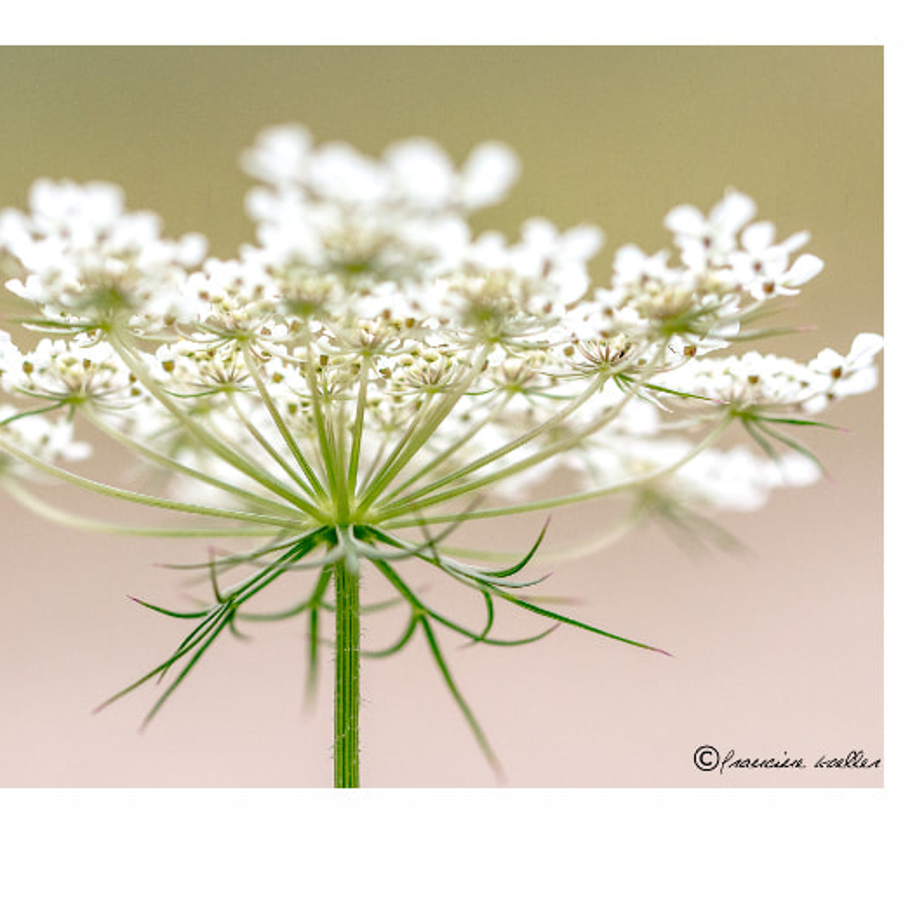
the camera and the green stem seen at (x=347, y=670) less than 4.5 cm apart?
No

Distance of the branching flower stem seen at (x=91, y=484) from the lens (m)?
0.106 m

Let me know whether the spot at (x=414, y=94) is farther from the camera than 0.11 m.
Yes

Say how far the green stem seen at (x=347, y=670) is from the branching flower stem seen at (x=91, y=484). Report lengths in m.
0.022 m

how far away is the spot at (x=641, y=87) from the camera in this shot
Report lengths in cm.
14.8 cm

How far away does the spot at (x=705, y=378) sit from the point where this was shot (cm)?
11.3 cm

